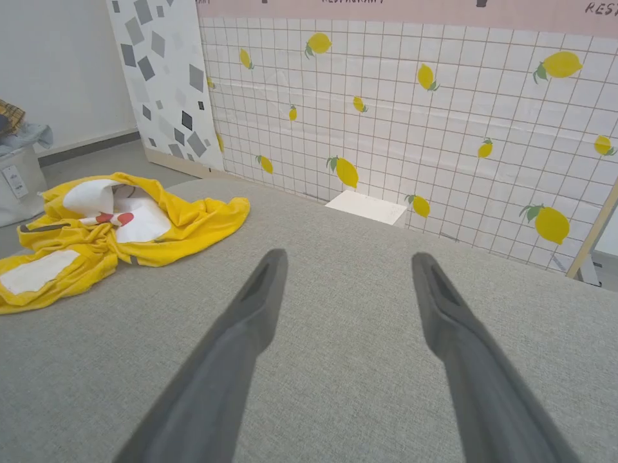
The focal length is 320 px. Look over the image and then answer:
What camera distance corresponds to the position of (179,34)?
45.45 inches

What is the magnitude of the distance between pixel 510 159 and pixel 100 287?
33.50 inches

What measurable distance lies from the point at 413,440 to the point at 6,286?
15.67 inches

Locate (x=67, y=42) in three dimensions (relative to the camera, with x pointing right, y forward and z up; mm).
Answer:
(-1183, 1593, 930)

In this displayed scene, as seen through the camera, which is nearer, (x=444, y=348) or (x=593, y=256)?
(x=444, y=348)

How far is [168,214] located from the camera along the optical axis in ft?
1.367

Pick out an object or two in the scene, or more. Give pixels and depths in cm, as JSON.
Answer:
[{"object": "garment", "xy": [94, 238], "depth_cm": 37.3}]

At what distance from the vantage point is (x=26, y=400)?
0.249 m

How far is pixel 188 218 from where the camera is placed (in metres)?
0.414

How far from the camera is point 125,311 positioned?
31.5 cm

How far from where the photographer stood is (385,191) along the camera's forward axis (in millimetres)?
981

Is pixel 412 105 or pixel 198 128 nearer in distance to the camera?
pixel 412 105

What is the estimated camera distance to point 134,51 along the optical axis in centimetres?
133.7

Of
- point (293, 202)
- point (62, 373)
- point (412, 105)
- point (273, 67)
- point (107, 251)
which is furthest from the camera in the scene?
point (273, 67)

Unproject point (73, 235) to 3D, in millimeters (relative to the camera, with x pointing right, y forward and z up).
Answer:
(-255, 362, -5)

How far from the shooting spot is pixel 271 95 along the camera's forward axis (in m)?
1.055

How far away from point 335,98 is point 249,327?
3.126 ft

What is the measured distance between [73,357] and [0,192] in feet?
4.259
